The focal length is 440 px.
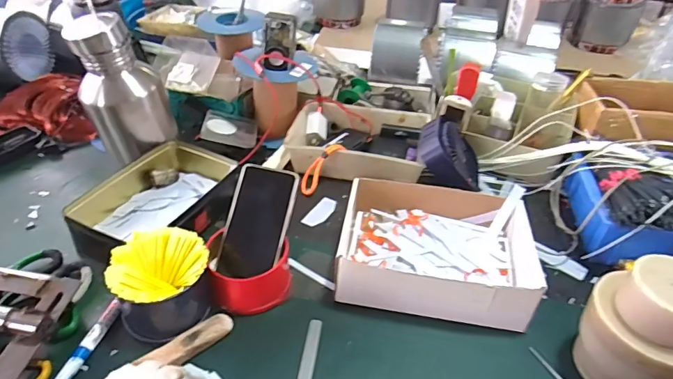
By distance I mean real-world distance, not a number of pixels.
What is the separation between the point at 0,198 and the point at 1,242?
145mm

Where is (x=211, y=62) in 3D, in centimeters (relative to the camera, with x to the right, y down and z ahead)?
(-25.4, -25.8, 89.6)

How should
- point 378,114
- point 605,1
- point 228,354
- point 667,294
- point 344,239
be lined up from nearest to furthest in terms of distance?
point 667,294, point 228,354, point 344,239, point 378,114, point 605,1

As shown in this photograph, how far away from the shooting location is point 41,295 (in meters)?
0.496

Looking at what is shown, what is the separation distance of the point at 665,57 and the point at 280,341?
1.179 metres

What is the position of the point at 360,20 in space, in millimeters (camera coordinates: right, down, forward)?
(77, -544, 1422)

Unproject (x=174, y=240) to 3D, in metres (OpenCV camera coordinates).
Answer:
(-0.192, 0.061, 0.524)

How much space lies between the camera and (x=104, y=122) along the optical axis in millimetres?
687

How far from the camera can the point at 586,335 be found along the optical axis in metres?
0.477

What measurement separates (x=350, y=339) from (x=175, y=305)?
20.9 centimetres

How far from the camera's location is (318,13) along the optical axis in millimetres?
1411

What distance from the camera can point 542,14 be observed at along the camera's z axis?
4.236 feet

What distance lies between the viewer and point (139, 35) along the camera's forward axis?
1.218 metres

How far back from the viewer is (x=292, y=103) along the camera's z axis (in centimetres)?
87.3

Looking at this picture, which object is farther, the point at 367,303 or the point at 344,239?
the point at 344,239

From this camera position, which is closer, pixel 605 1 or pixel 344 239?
pixel 344 239

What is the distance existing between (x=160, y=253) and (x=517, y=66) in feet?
2.390

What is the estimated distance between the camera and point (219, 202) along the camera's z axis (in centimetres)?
66.2

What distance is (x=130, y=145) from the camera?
0.706m

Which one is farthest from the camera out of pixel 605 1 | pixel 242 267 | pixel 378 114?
pixel 605 1

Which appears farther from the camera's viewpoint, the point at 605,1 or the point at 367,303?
the point at 605,1

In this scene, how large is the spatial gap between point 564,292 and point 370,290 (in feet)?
0.905

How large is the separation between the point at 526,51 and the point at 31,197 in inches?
37.03
